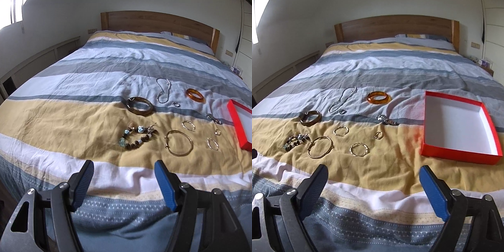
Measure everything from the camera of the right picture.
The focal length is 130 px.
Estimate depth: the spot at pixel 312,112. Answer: 16.0 inches
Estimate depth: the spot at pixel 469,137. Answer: 10.5 inches
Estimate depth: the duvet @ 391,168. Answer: 9.2 inches
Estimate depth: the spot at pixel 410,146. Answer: 10.6 inches
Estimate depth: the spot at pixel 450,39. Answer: 50.8 inches
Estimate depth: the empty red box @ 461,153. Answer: 8.3 inches
